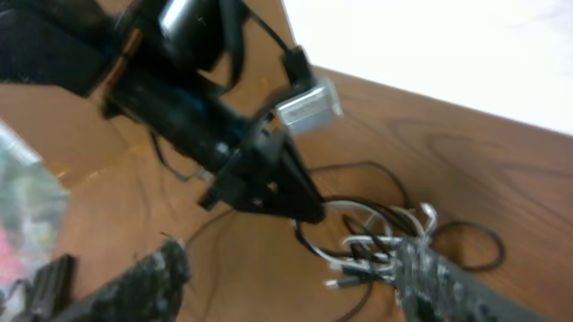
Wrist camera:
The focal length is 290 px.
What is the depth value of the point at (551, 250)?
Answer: 0.290 m
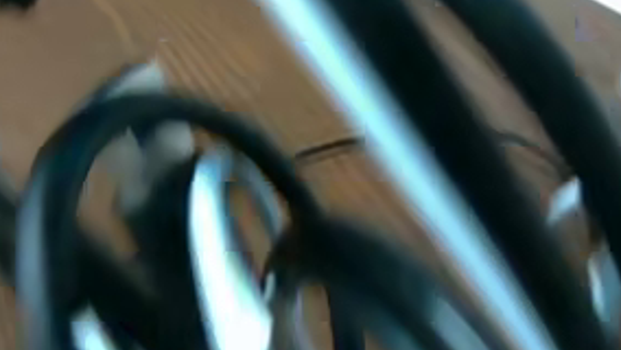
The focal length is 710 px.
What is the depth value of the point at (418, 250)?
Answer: 0.407 m
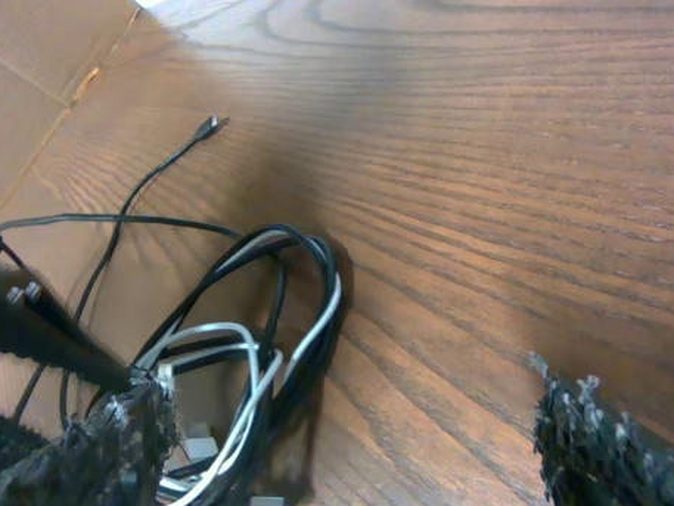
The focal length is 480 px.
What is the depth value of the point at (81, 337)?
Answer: 0.215 m
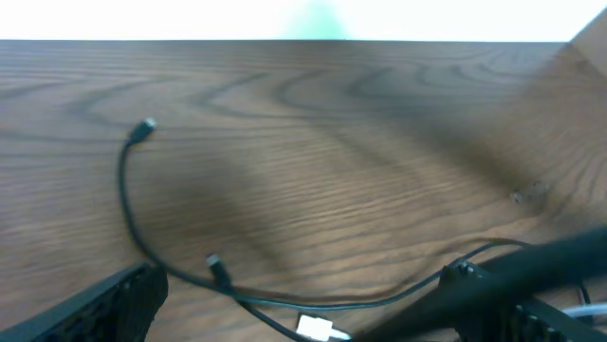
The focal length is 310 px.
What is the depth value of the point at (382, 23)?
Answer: 0.474 m
